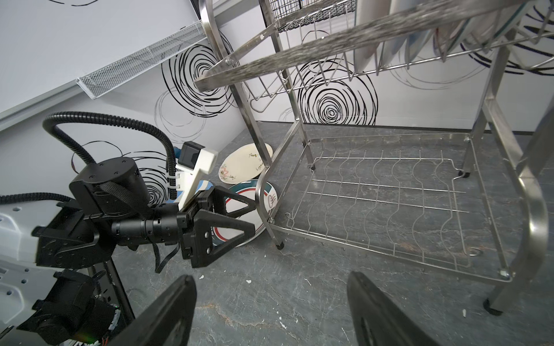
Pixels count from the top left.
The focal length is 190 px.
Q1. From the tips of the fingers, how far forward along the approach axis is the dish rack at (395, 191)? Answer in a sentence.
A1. Projected onto the approach axis, the distance from the fingertips to the dish rack at (395, 191) comes to 27.9 cm.

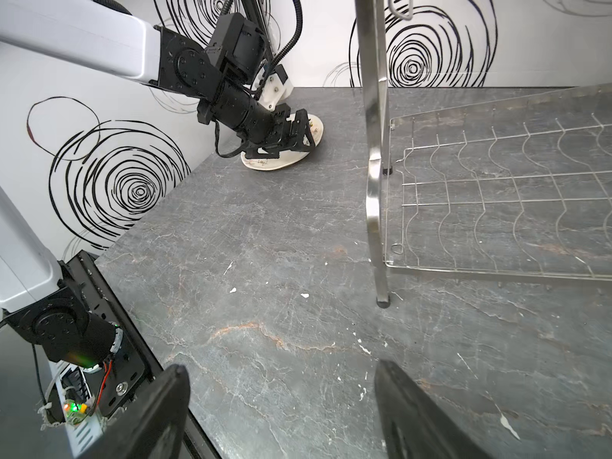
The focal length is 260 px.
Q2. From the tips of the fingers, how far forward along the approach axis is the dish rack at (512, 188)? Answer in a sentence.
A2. Projected onto the approach axis, the distance from the fingertips to the dish rack at (512, 188) comes to 26.9 cm.

